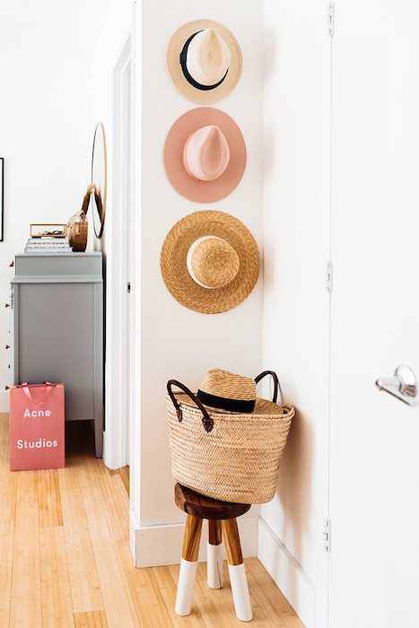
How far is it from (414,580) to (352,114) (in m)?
1.14

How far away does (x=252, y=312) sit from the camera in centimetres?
267

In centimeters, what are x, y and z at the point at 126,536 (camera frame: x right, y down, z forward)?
(-34, 91, 287)

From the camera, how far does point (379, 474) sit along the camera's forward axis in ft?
5.54

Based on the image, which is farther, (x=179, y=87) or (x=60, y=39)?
(x=60, y=39)

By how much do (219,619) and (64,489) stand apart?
1.46m

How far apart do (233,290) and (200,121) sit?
0.64 m

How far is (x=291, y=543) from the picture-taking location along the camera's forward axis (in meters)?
2.38

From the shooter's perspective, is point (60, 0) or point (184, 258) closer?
point (184, 258)

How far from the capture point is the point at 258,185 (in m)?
2.66

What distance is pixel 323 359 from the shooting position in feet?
6.70

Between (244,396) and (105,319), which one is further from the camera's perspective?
(105,319)

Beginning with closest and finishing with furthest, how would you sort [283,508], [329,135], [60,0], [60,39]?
[329,135] < [283,508] < [60,0] < [60,39]

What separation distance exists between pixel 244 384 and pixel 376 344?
637 millimetres

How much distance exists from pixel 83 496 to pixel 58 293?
1.17 m

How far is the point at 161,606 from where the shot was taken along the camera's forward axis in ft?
7.50

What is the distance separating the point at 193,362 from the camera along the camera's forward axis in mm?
2621

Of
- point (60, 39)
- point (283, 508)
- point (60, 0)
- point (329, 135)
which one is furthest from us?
point (60, 39)

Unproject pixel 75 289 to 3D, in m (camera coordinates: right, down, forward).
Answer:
(-0.76, -0.14, 3.96)

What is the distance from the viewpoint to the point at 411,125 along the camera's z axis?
151cm

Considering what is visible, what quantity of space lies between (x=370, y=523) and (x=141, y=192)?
55.8 inches

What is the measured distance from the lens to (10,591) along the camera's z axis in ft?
7.79

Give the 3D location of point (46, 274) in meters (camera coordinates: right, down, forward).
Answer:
(-0.92, -0.23, 3.96)
